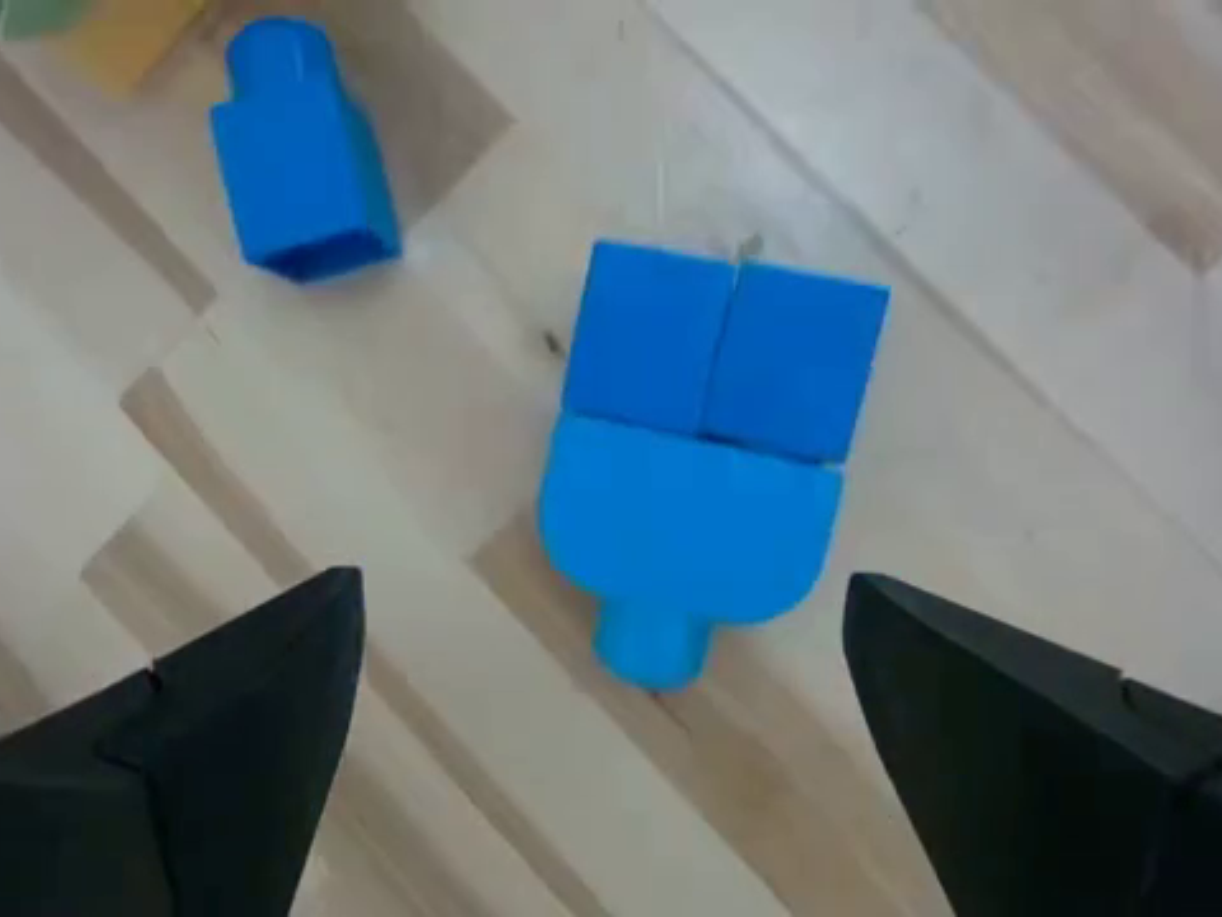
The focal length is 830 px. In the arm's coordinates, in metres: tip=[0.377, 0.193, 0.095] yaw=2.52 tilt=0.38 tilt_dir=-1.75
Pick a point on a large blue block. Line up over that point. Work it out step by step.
Large blue block: at (706, 447)
Spot straight below the gripper: (634, 544)
Offset right in the image ≈ 0.016 m
Offset up in the image ≈ 0.021 m
Image right, in the arm's axes = (cos(yaw), sin(yaw)) = (cos(2.52), sin(2.52)) = (-0.813, 0.582)
Image up, in the arm's axes = (-sin(yaw), cos(yaw)) = (-0.582, -0.813)
Move = offset right × image right + offset up × image up = 0.016 × (-0.813, 0.582) + 0.021 × (-0.582, -0.813) = (-0.025, -0.008) m
Goal = tip + move = (0.377, 0.193) + (-0.025, -0.008) = (0.352, 0.185) m
Distance to move = √((-0.025)² + (-0.008)²) = 0.026 m
Lined up already (within 0.02 m)? 0.026 ≥ 0.02, so no
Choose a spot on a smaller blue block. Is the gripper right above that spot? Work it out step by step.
Smaller blue block: at (301, 177)
Spot straight below the gripper: (634, 544)
Offset right in the image ≈ -0.077 m
Offset up in the image ≈ 0.083 m
Image right, in the arm's axes = (cos(yaw), sin(yaw)) = (cos(2.52), sin(2.52)) = (-0.813, 0.582)
Image up, in the arm's axes = (-sin(yaw), cos(yaw)) = (-0.582, -0.813)
Move = offset right × image right + offset up × image up = -0.077 × (-0.813, 0.582) + 0.083 × (-0.582, -0.813) = (0.014, -0.112) m
Goal = tip + move = (0.377, 0.193) + (0.014, -0.112) = (0.391, 0.081) m
Distance to move = √(0.014² + (-0.112)²) = 0.113 m
Lined up (within 0.02 m)? 0.113 ≥ 0.02, so no
